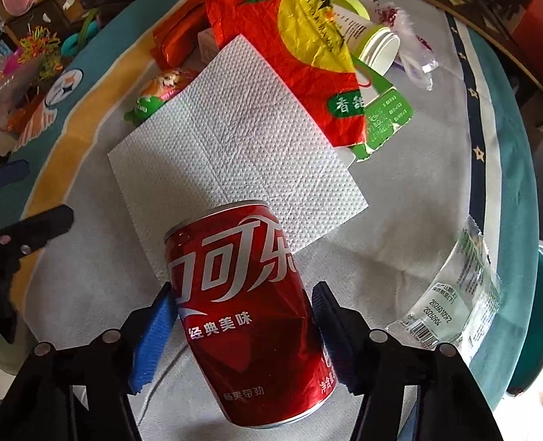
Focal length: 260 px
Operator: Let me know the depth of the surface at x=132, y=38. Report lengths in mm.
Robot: 205
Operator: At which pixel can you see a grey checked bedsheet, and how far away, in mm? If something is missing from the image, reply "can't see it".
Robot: can't see it
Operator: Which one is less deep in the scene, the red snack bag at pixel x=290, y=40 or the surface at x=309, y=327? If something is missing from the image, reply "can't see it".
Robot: surface at x=309, y=327
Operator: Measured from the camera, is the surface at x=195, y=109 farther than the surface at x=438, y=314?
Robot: Yes.
